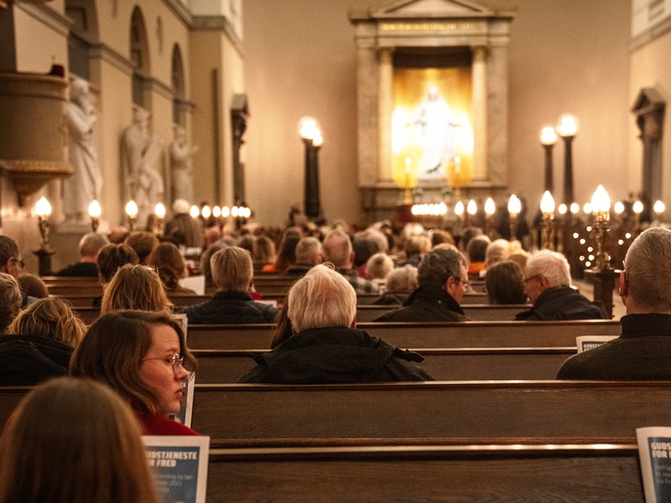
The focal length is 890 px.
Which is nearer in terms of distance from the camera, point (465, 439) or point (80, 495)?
point (80, 495)

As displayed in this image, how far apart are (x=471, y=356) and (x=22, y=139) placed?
26.1ft

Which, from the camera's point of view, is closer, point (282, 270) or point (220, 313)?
point (220, 313)

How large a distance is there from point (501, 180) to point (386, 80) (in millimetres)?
3878

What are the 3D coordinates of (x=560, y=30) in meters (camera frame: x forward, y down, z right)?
(25.00, -6.25, 6.37)

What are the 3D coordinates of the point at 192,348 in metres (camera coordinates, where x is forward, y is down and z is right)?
(4.88, 0.53, -0.78)

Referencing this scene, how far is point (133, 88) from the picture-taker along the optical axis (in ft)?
57.6

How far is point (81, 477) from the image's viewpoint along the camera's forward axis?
3.89 ft

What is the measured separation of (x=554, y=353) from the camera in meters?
4.22

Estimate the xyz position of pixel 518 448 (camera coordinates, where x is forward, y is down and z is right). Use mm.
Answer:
(2372, 529, 491)

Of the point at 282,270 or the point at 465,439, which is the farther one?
the point at 282,270

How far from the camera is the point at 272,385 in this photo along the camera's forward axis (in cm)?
330

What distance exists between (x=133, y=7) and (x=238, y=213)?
466cm

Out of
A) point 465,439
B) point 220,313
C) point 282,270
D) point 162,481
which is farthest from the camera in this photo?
point 282,270

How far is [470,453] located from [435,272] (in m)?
2.95

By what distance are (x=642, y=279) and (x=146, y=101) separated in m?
15.9

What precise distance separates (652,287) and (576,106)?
898 inches

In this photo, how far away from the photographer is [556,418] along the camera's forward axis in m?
3.21

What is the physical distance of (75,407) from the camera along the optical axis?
1.20 metres

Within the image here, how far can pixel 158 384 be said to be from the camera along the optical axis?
233cm

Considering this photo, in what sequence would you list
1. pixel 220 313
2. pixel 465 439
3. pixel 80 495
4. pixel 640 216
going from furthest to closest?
pixel 640 216 → pixel 220 313 → pixel 465 439 → pixel 80 495

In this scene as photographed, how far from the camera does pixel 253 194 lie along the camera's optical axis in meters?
25.5

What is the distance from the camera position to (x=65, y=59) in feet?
42.3
